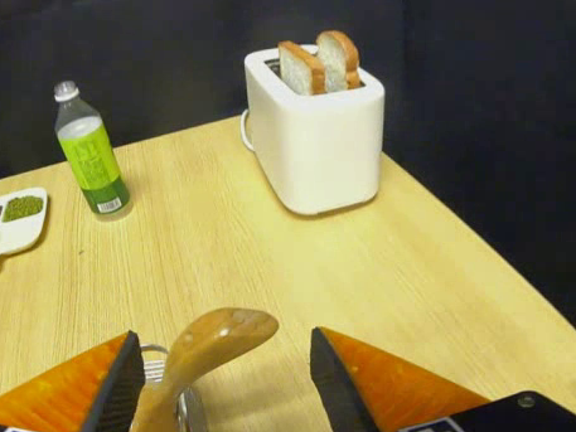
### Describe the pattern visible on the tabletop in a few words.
Fine, streaky wood grain

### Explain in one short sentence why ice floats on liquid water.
Ice floats because it is less dense than liquid water.

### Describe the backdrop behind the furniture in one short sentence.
The background is plain and very dark, almost black.

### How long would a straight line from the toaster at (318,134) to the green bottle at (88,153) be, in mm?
263mm.

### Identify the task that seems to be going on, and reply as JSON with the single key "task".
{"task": "preparing food at a table"}

